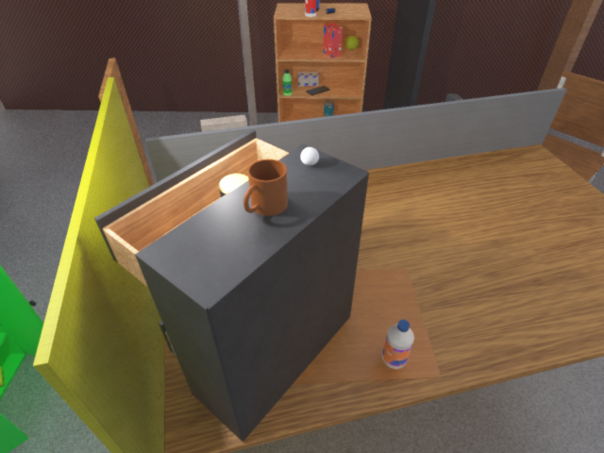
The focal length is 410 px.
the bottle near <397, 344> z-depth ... 1063 mm
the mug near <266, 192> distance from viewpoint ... 756 mm
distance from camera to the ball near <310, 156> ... 892 mm
